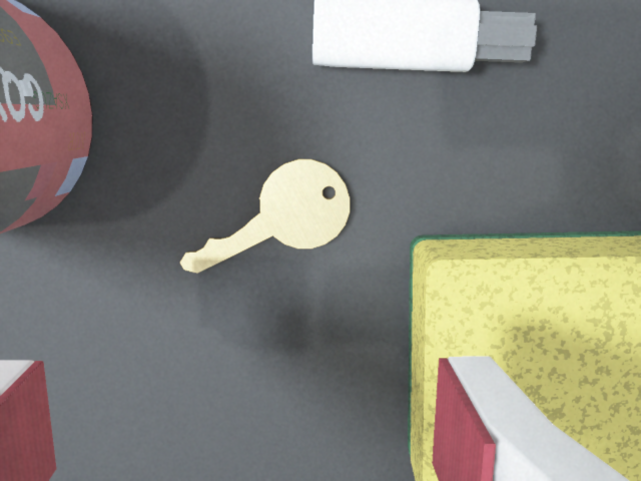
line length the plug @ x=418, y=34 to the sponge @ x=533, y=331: 7.9 centimetres
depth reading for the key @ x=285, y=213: 16.5 centimetres
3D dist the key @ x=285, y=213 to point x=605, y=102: 9.5 centimetres
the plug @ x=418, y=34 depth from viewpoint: 14.5 centimetres
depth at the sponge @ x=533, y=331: 14.1 centimetres
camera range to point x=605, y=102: 16.0 centimetres
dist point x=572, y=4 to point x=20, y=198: 15.0 centimetres
